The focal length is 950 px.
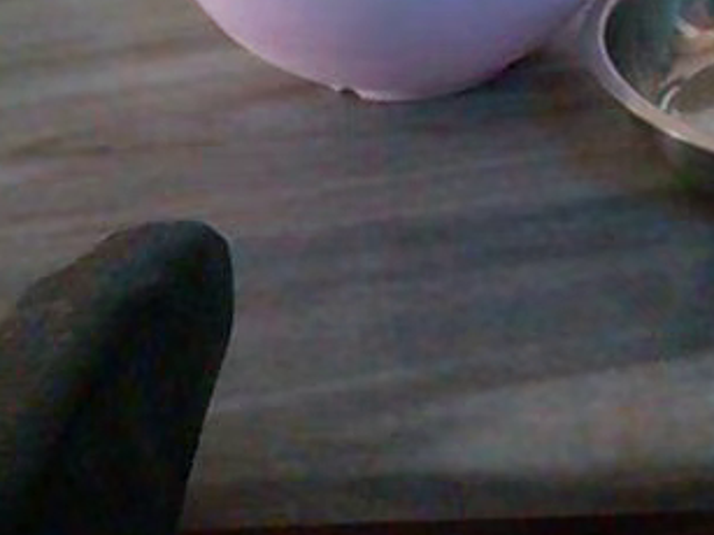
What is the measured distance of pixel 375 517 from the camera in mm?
191

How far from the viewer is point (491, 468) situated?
0.611 feet

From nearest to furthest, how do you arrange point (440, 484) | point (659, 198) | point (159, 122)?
point (440, 484) < point (659, 198) < point (159, 122)

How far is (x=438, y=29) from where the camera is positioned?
0.25 m

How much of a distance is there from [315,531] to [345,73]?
13.6 centimetres

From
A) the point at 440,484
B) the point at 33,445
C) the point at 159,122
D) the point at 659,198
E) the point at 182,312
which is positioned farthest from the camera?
the point at 159,122

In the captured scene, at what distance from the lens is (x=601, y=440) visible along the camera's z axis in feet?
0.61

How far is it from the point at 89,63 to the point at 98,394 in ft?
1.05

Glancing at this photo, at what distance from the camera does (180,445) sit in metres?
0.09

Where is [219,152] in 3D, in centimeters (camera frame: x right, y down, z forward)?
(-4.2, -3.6, 29.8)

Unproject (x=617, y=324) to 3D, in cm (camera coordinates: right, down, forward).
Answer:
(5.9, 1.3, 21.0)

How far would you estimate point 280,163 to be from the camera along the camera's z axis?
28.5cm

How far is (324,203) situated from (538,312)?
0.08m

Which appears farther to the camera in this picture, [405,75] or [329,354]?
[405,75]

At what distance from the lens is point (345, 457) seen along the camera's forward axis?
0.19 meters

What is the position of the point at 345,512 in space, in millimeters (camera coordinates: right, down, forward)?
(-2, 49, 192)

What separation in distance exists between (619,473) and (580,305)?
0.155 feet

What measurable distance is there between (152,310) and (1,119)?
285 millimetres

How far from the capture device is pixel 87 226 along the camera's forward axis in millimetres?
280

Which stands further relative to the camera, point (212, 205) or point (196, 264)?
point (212, 205)

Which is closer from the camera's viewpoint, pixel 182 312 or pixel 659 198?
pixel 182 312

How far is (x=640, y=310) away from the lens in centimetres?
21.2
